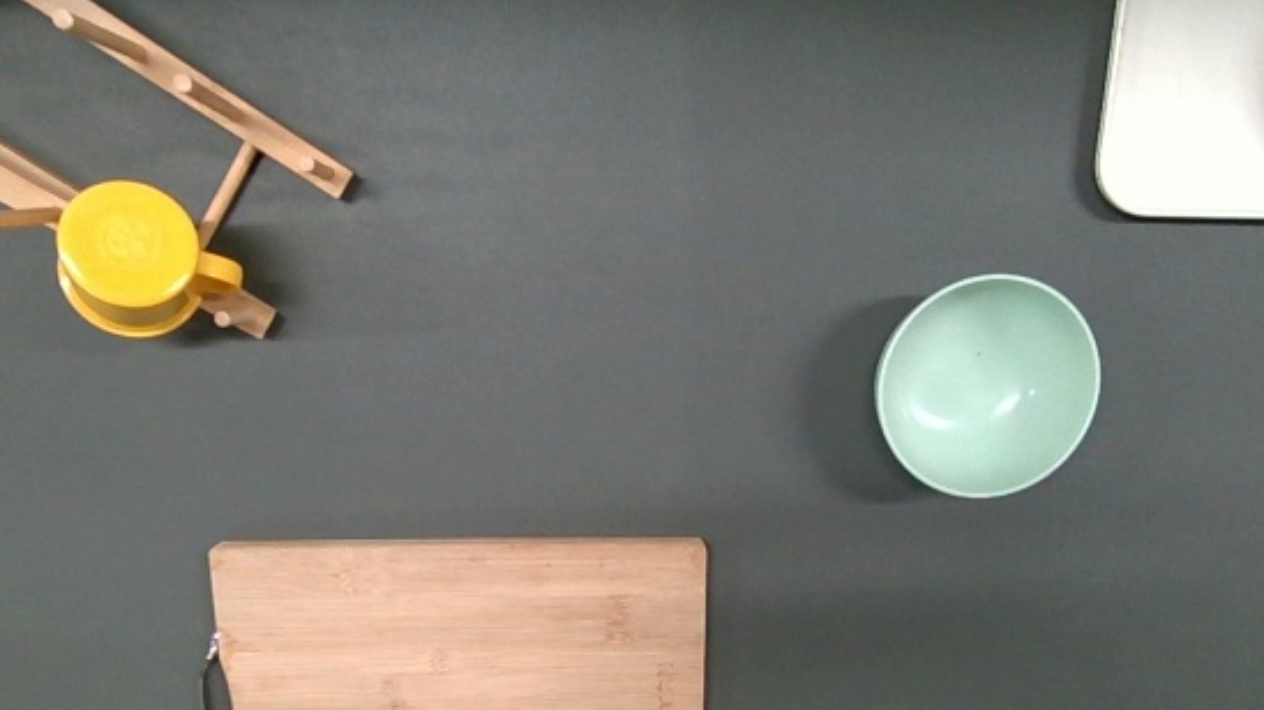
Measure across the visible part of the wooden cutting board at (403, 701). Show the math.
True span ~ 32.7 cm
Edges: (230, 703), (703, 699)
Span in the image = sqrt((703 - 230)**2 + (703 - 699)**2) = 473 px
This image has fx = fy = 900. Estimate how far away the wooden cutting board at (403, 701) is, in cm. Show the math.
Distance from the camera = focal length * true span / span in the image = 900 * 32.7 / 473 = 62.2 cm
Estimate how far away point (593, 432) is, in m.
0.591
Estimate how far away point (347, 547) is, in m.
0.593
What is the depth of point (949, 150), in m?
0.555
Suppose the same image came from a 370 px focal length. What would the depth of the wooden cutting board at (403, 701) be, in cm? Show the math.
Distance from the camera = focal length * true span / span in the image = 370 * 32.7 / 473 = 25.6 cm
